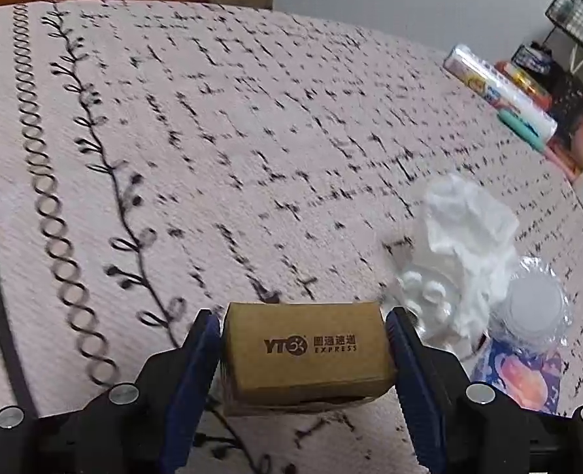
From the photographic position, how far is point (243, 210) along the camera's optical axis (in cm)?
20.0

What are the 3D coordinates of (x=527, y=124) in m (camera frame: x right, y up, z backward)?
(0.354, 0.165, -0.511)

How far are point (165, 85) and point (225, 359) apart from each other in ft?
0.650

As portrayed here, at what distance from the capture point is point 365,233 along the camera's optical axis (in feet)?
0.749

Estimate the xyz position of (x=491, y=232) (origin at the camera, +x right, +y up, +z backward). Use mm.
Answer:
(96, 1, -176)

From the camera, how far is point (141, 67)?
0.239m

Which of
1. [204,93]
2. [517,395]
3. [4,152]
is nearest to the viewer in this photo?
[4,152]

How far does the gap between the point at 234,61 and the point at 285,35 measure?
10.4 centimetres

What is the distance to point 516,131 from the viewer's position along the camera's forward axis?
1.658 feet

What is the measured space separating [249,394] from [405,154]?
25.3cm

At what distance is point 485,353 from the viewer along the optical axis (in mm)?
192

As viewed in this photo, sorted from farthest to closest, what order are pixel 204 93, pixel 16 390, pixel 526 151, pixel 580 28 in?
1. pixel 580 28
2. pixel 526 151
3. pixel 204 93
4. pixel 16 390

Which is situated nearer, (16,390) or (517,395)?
(16,390)

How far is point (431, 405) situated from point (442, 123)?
37.6 centimetres

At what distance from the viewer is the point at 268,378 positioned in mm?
95

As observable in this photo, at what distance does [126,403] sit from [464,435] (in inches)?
2.64

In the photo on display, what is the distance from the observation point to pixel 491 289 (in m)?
0.168

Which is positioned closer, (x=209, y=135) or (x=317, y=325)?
(x=317, y=325)

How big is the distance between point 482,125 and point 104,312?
1.515 feet

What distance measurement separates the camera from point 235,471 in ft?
0.404

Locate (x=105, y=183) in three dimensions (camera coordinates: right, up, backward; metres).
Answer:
(-0.087, 0.024, -0.174)

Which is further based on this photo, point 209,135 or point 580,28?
point 580,28

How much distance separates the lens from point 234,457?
0.414 ft
